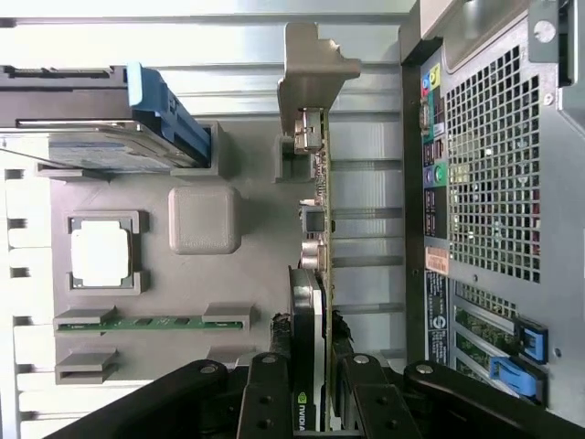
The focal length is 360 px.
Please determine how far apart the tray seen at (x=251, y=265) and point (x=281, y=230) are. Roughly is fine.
As the crow flies, the tray seen at (x=251, y=265) to point (x=281, y=230) is 4 centimeters.
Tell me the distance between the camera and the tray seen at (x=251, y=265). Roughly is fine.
Measured from the camera, the tray seen at (x=251, y=265) is 29 centimeters away.
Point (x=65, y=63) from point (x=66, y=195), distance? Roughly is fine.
As the crow flies, point (x=65, y=63) to point (x=66, y=195) is 11 centimeters.
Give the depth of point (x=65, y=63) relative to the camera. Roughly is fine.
Point (x=65, y=63) appears at a camera distance of 29 centimeters.
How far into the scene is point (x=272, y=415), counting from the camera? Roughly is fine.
The camera is separated from point (x=272, y=415) by 8 centimeters.
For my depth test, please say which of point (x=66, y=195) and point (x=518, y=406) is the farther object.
Between point (x=66, y=195) and point (x=518, y=406), the greater distance from the camera belongs to point (x=66, y=195).
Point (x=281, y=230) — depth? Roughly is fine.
From where the picture was taken, point (x=281, y=230) is about 29 centimeters away.
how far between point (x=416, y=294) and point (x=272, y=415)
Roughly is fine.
Measured point to point, point (x=416, y=294) and point (x=272, y=415) are 23 centimeters apart.
